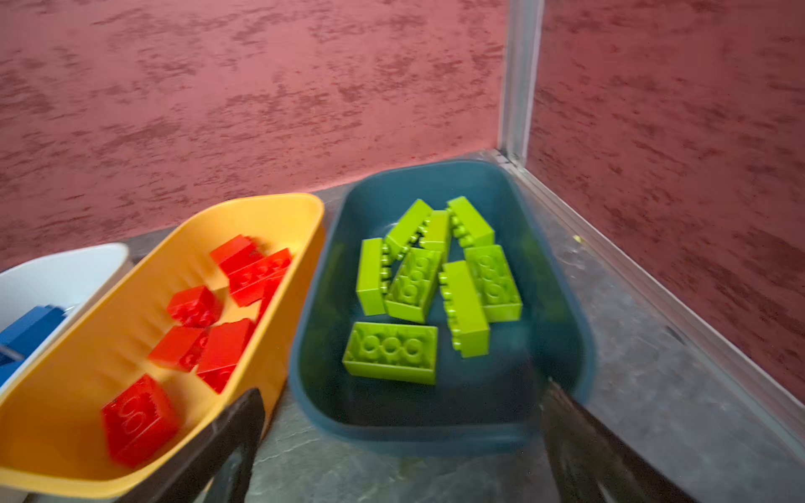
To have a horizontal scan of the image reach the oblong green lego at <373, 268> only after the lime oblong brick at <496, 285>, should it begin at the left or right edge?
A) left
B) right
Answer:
B
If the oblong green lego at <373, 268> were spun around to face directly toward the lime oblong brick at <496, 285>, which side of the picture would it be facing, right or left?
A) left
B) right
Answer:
B
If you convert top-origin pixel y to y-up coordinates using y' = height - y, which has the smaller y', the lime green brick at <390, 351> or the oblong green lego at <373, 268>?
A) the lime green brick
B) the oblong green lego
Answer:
A
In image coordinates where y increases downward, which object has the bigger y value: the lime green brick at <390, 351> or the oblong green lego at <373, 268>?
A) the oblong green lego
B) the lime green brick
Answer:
B
